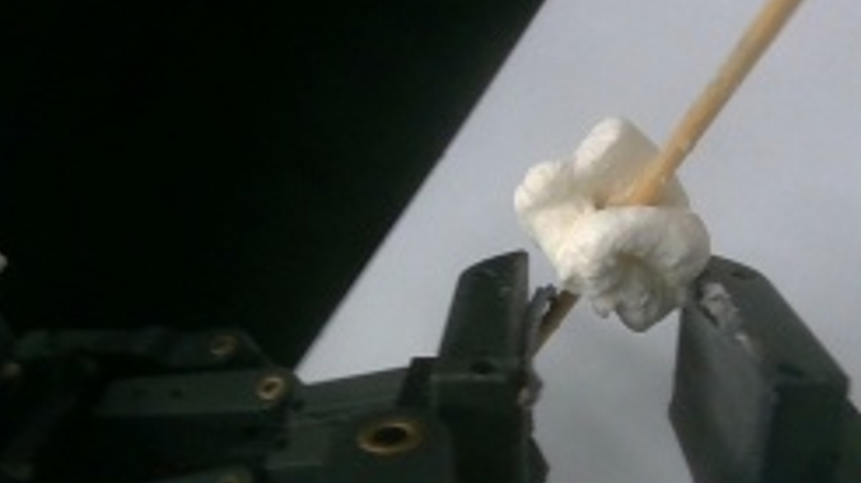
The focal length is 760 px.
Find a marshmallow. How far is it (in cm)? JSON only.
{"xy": [628, 253], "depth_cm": 9.4}
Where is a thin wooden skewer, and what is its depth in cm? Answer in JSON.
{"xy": [659, 180], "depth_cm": 9.8}
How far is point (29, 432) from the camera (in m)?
0.15
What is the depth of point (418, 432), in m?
0.07
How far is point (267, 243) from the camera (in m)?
0.96
